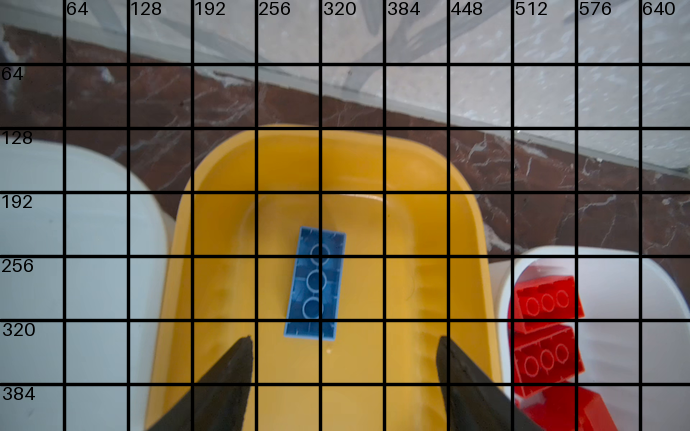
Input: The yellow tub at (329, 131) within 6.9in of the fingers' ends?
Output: Yes.
